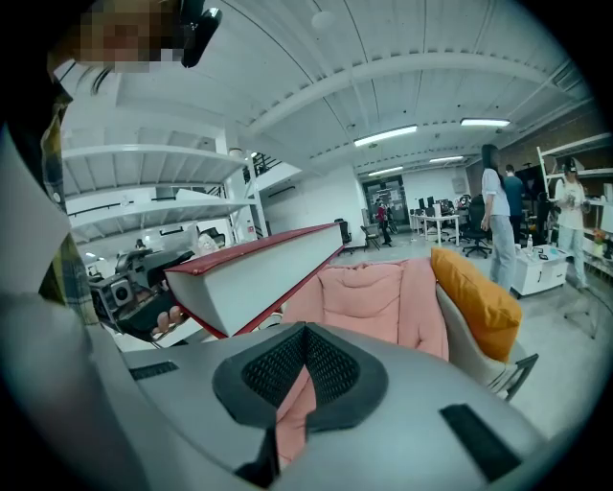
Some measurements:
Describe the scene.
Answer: A wide fisheye view shows a bright, white-walled workspace with shelves on the left and desks and office chairs further back. A hand holds a thick red-covered object with pale sides near a padded seat with a cushion on it. Several people are standing in the background.
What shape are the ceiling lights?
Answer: They are long, thin and straight, like bars.
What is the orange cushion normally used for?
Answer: It is normally used to make sitting or leaning back more comfortable.
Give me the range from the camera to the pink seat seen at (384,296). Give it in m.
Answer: 0.54 m.
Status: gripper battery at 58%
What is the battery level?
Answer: The gripper battery is at 58%.
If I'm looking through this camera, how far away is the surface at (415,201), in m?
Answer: 4.50 m.
